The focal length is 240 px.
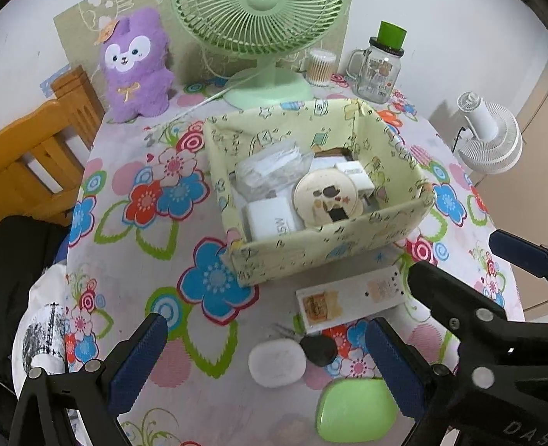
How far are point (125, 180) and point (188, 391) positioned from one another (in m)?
0.294

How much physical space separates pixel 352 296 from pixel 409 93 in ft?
2.317

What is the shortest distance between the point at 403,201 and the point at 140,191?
33.2cm

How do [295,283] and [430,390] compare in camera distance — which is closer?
[430,390]

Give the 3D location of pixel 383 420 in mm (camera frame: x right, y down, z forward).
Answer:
(119, 201, 165)

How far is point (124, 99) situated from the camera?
323 mm

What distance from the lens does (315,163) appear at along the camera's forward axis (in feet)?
1.034

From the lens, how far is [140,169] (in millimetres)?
312

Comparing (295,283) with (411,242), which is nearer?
(295,283)

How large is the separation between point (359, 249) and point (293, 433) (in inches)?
7.92

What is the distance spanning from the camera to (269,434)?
0.163m

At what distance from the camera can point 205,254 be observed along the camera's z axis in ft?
0.829

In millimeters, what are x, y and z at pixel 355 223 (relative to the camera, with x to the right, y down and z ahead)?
(61, 0, 171)

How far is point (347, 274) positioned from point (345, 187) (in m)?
0.097

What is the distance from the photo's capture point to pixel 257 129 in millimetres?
245

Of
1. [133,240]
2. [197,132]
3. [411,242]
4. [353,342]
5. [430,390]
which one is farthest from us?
[197,132]

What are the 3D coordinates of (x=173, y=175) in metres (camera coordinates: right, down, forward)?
(-0.138, -0.068, 0.307)

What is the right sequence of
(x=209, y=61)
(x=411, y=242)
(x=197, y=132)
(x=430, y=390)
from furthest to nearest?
(x=209, y=61), (x=197, y=132), (x=411, y=242), (x=430, y=390)

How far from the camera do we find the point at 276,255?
175 mm

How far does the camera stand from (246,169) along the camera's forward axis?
24.3 centimetres

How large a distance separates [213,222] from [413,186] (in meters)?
0.226

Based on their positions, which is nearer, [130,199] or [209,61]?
[130,199]

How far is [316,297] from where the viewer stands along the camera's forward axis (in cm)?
21.7
